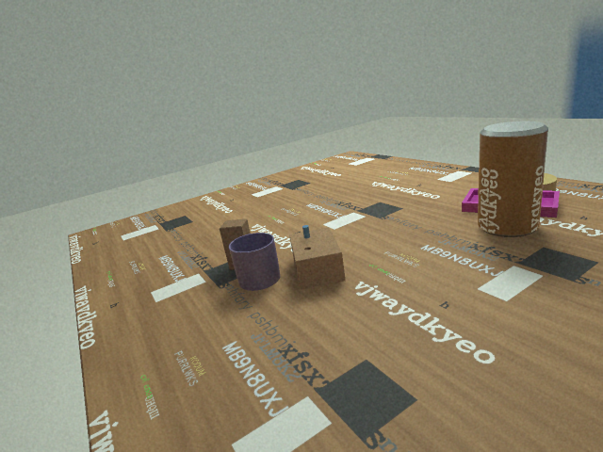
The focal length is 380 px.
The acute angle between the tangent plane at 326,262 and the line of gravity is 0°.
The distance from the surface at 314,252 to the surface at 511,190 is 227 mm.
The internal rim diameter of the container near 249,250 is 48 mm.
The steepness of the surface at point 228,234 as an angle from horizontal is 90°.
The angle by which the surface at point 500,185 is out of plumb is 0°.
